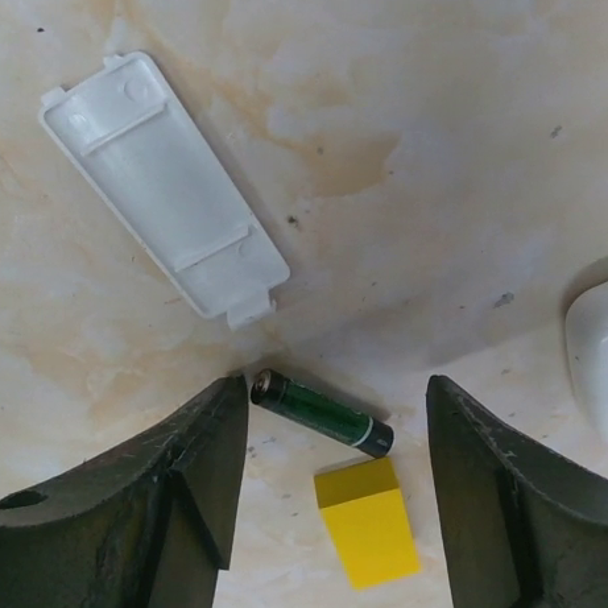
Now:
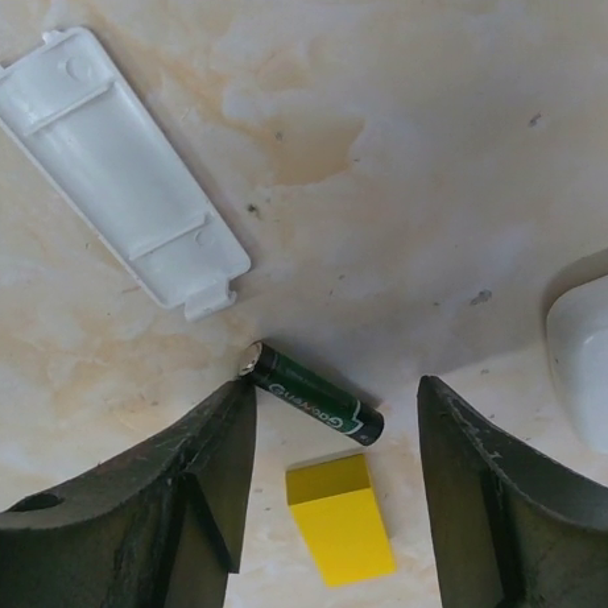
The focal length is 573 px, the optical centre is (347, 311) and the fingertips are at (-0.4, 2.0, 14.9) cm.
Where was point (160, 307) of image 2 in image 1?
[201, 317]
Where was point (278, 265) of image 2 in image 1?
[316, 274]
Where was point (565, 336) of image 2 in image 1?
[583, 335]
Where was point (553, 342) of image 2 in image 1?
[571, 340]
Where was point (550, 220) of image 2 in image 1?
[568, 226]
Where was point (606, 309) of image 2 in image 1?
out of view
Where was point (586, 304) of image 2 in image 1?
[603, 303]
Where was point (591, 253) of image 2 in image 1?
[607, 255]
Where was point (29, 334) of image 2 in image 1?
[72, 347]
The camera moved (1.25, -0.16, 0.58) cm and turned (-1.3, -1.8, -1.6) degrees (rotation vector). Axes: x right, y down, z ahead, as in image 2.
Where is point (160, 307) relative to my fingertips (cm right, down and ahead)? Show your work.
Same point in image 1: (201, 317)
Lens distortion: small
With the camera's turn undone = (201, 317) rotated by (1.3, 1.8, 1.6) degrees = (220, 300)
Parallax in x = 220 − 160 = 60 px
Pixels from centre = 220 − 347 = -127 px
Depth = (focal length × move right − pixels from centre × move ahead) / parallax = (573 × 1.25 − (-127) × 0.58) / 60 = (716.25 − (-73.66)) / 60 = 789.91 / 60 = 13.2 cm
Right of the camera = (x − centre x) × depth / focal length = (160 − 347) × 13.2 / 573 = -4.3 cm
Down from the camera = (y − centre y) × depth / focal length = (307 − 311) × 13.2 / 573 = -0.1 cm
Offset = (right, down, depth) − fingertips = (-4.3, -0.1, 13.2) − (-0.4, 2.0, 14.9) = (-3.9, -2.1, -1.7) cm
Between the fingers? no
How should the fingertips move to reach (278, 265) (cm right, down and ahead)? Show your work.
Same point in image 1: (316, 274)
Lens distortion: small
With the camera's turn undone = (316, 274) rotated by (1.3, 1.8, 1.6) degrees = (335, 260)
Parallax in x = 335 − 278 = 57 px
Pixels from centre = 335 − 347 = -12 px
Depth = (focal length × move right − pixels from centre × move ahead) / parallax = (573 × 1.25 − (-12) × 0.58) / 57 = (716.25 − (-6.96)) / 57 = 723.21 / 57 = 12.7 cm
Right of the camera = (x − centre x) × depth / focal length = (278 − 347) × 12.7 / 573 = -1.5 cm
Down from the camera = (y − centre y) × depth / focal length = (265 − 311) × 12.7 / 573 = -1.0 cm
Offset = (right, down, depth) − fingertips = (-1.5, -1.0, 12.7) − (-0.4, 2.0, 14.9) = (-1.1, -3.0, -2.2) cm
Between the fingers? no
